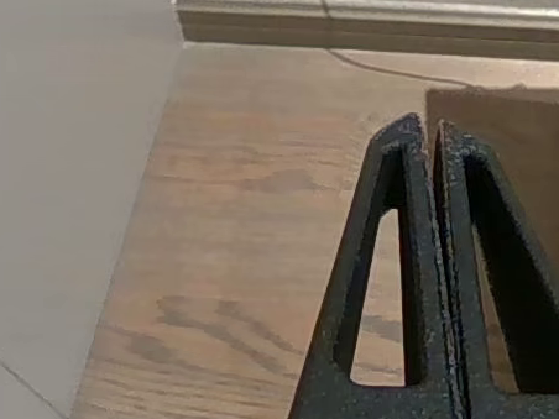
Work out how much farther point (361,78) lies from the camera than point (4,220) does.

Looks like 380 millimeters.

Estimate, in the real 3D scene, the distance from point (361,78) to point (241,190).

roughly 251 millimeters

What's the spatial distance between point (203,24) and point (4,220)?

About 492 millimeters apart.

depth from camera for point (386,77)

Around 1147 millimeters.

